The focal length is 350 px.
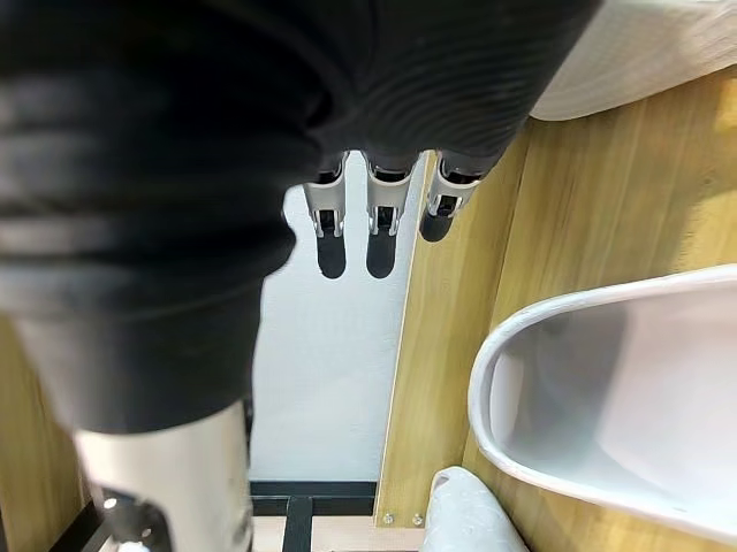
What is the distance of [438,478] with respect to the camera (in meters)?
0.303

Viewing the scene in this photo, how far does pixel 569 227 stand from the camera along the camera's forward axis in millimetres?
197

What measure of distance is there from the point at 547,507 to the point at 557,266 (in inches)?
5.47

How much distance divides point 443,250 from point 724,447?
18.7cm

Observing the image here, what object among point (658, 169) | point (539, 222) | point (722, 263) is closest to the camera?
point (722, 263)

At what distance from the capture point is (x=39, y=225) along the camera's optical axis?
0.039m

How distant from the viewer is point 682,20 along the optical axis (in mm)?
103

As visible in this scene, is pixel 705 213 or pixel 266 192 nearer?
pixel 266 192

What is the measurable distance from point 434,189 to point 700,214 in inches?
3.84

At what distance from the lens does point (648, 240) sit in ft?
0.480

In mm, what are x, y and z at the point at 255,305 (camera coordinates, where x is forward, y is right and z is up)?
(56, -17, -3)

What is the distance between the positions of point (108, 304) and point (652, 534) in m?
0.196

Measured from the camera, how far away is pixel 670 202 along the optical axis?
0.137m

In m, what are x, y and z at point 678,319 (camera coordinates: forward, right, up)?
(0.132, 0.123, -0.011)

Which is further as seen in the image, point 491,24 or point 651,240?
point 651,240

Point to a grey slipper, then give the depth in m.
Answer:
(622, 403), 0.155 m

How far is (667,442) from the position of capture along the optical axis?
0.437 feet

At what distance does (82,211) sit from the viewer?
3.8 centimetres
